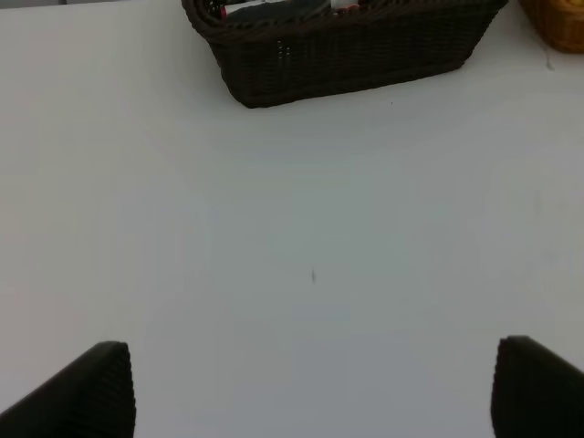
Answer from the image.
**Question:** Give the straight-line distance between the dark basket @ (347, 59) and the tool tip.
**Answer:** 15.8 inches

